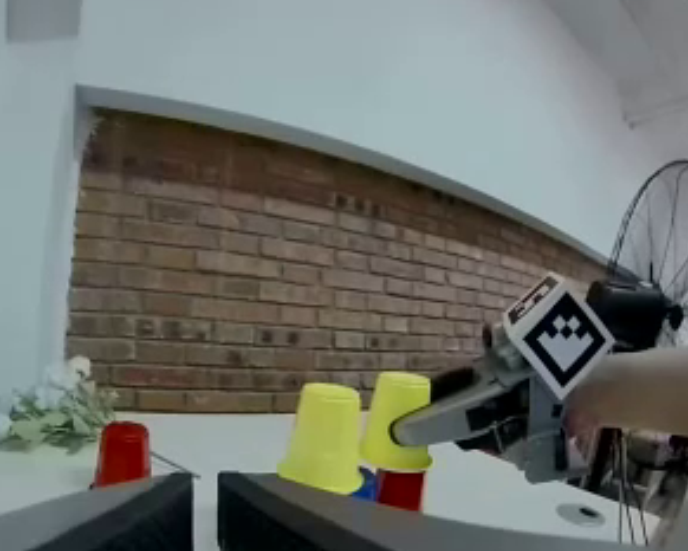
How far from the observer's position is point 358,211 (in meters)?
1.14

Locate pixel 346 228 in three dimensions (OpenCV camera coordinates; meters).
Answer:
(0.010, -0.141, 1.106)

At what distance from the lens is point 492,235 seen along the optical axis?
5.186 feet

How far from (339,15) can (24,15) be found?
0.83m

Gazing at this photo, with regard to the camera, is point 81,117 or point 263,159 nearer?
point 81,117

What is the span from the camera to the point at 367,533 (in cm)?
6.7

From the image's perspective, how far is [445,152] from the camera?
1185 millimetres

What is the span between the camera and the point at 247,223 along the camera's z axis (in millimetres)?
912

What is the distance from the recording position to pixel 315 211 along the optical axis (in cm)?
104.5

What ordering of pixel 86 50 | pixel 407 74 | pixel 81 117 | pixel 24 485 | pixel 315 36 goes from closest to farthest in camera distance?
pixel 24 485, pixel 86 50, pixel 81 117, pixel 315 36, pixel 407 74

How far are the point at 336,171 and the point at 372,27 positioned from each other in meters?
0.47

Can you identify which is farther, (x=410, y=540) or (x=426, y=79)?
(x=426, y=79)

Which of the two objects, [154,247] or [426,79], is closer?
[154,247]

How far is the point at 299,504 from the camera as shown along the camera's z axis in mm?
83

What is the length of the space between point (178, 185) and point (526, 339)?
79.9 cm

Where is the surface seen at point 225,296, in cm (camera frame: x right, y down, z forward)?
(-29.1, 5.3, 86.1)

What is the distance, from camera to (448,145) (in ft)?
3.92

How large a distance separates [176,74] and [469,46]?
3.897ft

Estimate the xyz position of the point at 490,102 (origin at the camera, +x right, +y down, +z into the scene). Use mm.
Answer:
(596, -652, 1390)

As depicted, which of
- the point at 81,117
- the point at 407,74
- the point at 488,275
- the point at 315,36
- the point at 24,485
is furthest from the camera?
the point at 488,275

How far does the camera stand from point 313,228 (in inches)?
40.76

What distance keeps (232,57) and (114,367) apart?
0.80 meters

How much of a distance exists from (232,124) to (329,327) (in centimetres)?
61.2
